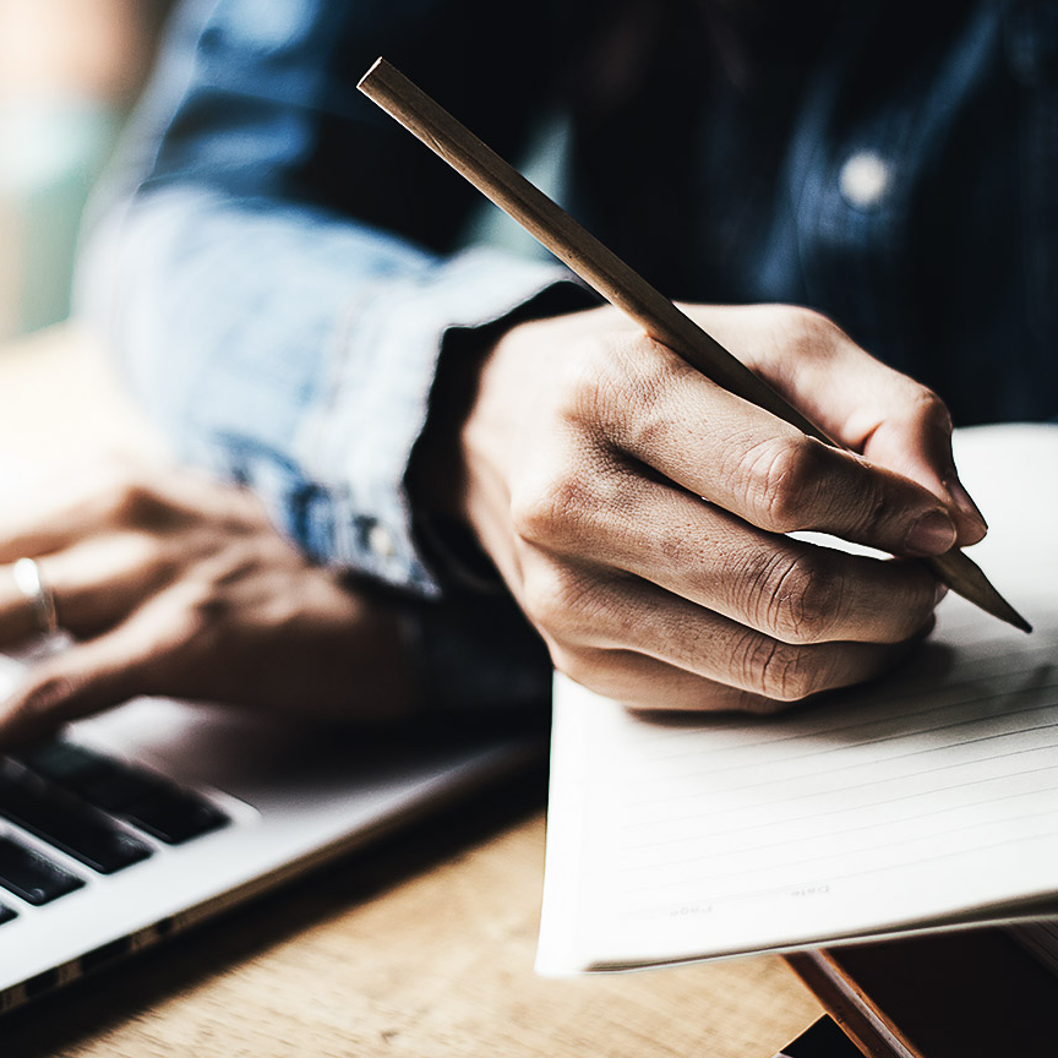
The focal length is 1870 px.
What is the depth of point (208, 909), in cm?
43.6
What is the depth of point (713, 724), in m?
0.42
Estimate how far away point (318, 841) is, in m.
0.46
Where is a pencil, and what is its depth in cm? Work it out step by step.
Pixel: (621, 284)
Edges: (372, 70), (1034, 630)
Size in the image = √((1034 − 372)² + (630 − 70)²) = 867 px
True size ≈ 17.7 cm
Depth = focal length × true size / size in the image = 1870 × 17.7 / 867 = 38.2 cm
